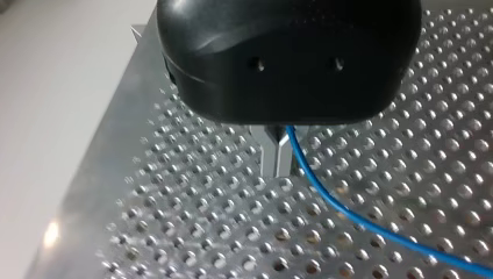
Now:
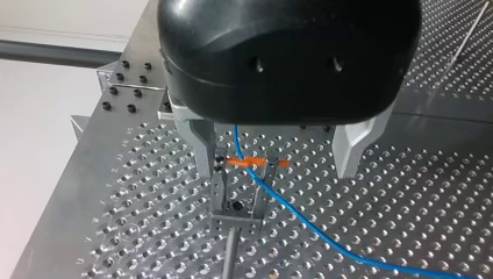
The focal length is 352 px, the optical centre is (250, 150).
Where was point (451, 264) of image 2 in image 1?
out of view
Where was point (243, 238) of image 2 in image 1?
hidden
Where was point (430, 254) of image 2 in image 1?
out of view
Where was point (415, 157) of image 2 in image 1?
out of view
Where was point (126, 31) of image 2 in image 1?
out of view
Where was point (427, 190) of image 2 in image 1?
out of view
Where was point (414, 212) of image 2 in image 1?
out of view
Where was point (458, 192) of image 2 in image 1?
out of view
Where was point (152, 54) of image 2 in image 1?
out of view
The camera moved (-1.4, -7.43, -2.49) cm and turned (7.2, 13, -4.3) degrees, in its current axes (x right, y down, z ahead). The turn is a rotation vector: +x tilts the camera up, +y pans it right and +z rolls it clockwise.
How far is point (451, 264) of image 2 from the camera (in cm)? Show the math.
In image 1: out of view, so can't triangulate
Depth ≈ 33.1 cm
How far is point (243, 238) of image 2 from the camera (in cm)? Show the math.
In image 1: hidden, so can't triangulate
Depth ≈ 32.8 cm
